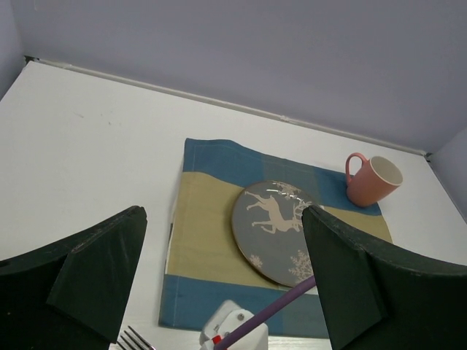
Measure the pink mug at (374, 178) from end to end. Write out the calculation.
Physical size: about 9.9 cm
Endpoints: (374, 157), (374, 203)
Size in the image = 203 - 157 = 46 px
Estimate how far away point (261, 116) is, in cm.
74.5
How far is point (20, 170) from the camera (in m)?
0.432
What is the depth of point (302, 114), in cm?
78.2
